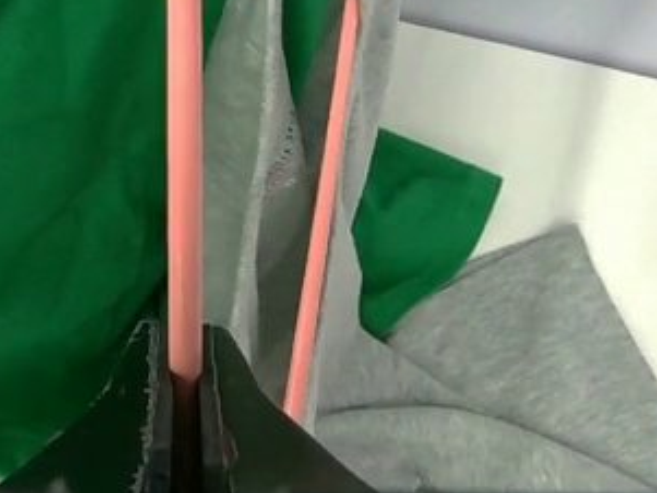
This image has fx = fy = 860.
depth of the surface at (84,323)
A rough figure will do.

Approx. 316 millimeters.

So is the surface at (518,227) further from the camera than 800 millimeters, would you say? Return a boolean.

False

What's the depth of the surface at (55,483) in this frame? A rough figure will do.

Approx. 79 millimeters.

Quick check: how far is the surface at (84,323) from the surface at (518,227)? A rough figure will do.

Approx. 280 millimeters.

